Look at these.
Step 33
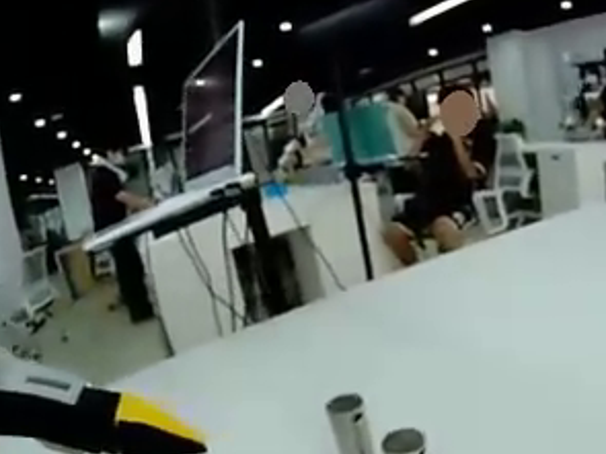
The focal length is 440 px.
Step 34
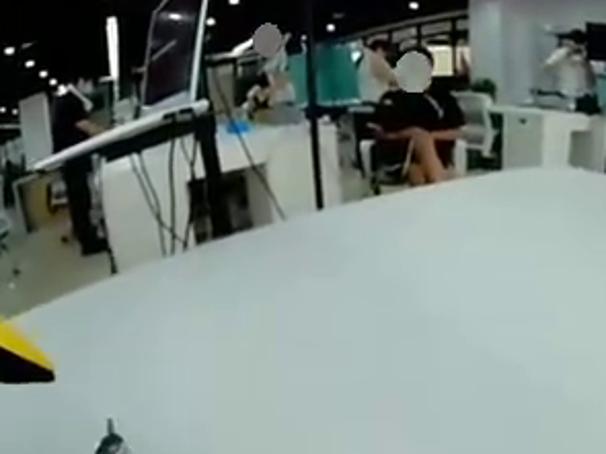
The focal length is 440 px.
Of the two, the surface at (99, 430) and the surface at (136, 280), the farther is the surface at (136, 280).
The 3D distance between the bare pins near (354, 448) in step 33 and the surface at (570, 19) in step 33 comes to 619.2 centimeters.
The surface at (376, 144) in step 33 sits 178.9 centimeters from the camera.
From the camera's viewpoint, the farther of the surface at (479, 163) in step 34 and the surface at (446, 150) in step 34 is the surface at (479, 163) in step 34.
